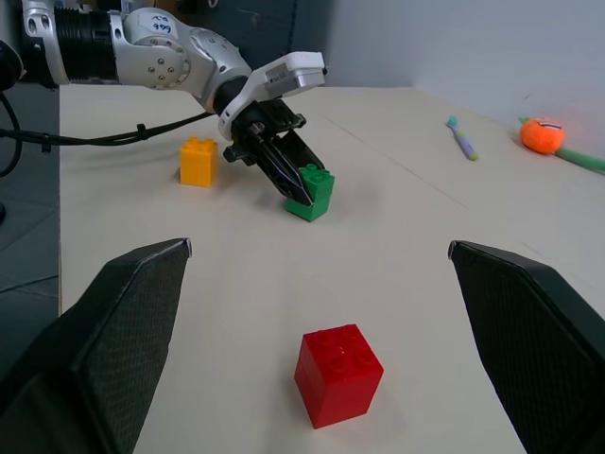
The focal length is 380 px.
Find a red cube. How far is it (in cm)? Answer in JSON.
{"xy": [337, 374], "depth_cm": 16.8}
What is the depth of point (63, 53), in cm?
28.5
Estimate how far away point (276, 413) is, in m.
0.19
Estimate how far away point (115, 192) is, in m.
0.34
